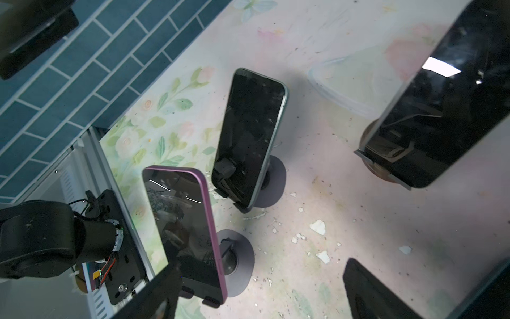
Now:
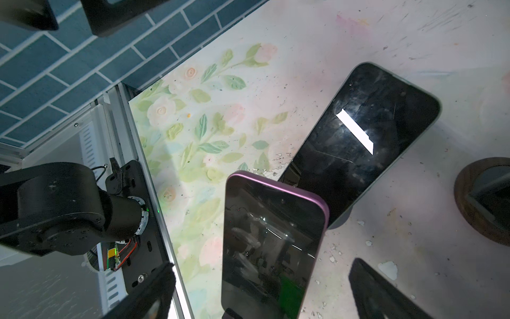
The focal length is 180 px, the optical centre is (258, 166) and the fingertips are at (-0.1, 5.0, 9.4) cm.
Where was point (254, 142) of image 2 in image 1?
[204, 150]
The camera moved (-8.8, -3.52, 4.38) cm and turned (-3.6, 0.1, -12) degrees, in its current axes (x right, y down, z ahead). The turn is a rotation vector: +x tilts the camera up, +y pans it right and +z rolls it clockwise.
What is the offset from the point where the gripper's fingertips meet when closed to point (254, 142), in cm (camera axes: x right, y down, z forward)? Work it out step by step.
Match in image 1: (204, 150)
Lens distortion: small
With the camera's turn undone = (204, 150) rotated by (3.6, -0.1, 12) degrees = (209, 128)
Parallax in x = 209 − 254 = -45 px
Pixels from centre = 209 − 258 = -49 px
Depth = (focal length × move right − pixels from centre × move ahead) / parallax = (180 × (-8.8) − (-49) × 4.38) / (-45) = (-1584 − (-214.62)) / (-45) = -1369.38 / (-45) = 30.4 cm
Right of the camera ≈ -0.8 cm
Down from the camera ≈ -3.7 cm
Offset = (right, down, depth) − fingertips = (-0.8, -3.7, 30.4) − (-0.1, 5.0, 9.4) = (-0.7, -8.7, 21.0) cm
Would the fingertips close on that exact spot? no
